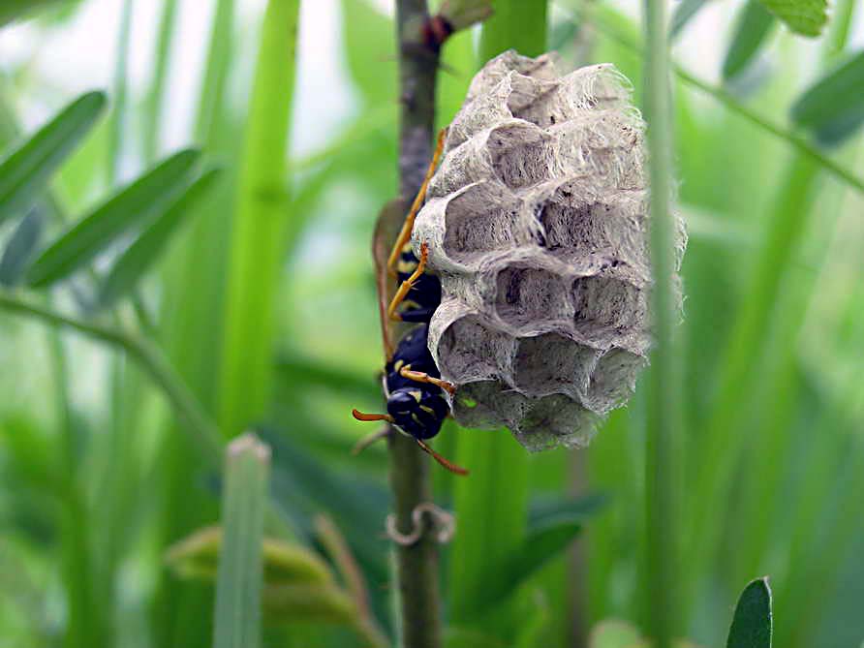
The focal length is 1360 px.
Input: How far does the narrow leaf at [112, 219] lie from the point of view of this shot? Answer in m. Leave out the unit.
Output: 0.093
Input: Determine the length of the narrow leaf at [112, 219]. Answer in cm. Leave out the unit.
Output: 1.4
